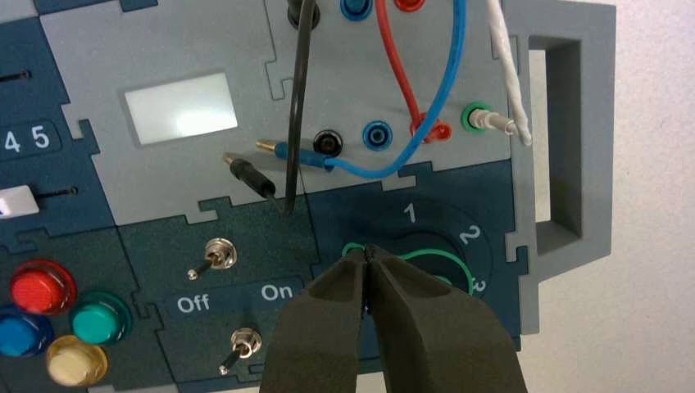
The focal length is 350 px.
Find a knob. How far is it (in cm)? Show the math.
Pixel: (42, 284)
Opposite edges: (43, 259), (43, 313)
Apparent span = 313 − 259 = 54 px
True span ≈ 2.8 cm
Distance = focal length × true span ÷ apparent span = 350 × 2.8 ÷ 54 = 18.1 cm
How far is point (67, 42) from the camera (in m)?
0.152
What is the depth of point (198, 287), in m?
0.183
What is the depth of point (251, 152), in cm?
16.3
